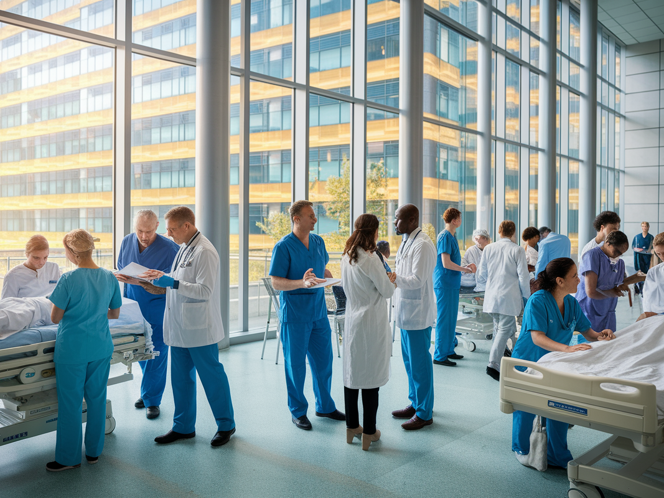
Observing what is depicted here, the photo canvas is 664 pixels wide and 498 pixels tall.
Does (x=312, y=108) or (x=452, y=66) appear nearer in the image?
(x=312, y=108)

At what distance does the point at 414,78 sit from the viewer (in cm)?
863

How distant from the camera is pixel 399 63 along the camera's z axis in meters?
8.78

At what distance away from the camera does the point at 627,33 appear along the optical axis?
17.0 metres

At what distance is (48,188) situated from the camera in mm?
5545

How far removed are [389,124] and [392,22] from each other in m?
1.62

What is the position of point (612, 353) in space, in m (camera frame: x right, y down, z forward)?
(1.57, 0.59, 3.08)

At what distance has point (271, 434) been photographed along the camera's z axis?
3.91 metres

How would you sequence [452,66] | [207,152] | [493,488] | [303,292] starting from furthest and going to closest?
[452,66]
[207,152]
[303,292]
[493,488]

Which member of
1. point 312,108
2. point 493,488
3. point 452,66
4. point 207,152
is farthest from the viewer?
point 452,66

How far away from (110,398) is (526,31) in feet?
38.4

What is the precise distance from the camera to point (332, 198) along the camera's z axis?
8.09 metres

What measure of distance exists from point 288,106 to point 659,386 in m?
6.01

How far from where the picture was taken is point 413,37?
8563mm

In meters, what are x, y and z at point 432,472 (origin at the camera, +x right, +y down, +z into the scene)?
(0.60, 1.34, 3.30)

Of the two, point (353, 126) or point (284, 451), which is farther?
point (353, 126)

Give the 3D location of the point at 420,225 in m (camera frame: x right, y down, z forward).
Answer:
(1.49, -0.40, 9.23)

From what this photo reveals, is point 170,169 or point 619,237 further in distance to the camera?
point 170,169

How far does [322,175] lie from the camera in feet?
25.9

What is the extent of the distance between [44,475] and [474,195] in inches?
361

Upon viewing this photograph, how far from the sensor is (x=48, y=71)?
5.45 meters

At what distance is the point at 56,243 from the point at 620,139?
18135mm

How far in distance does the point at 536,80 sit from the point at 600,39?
5592mm
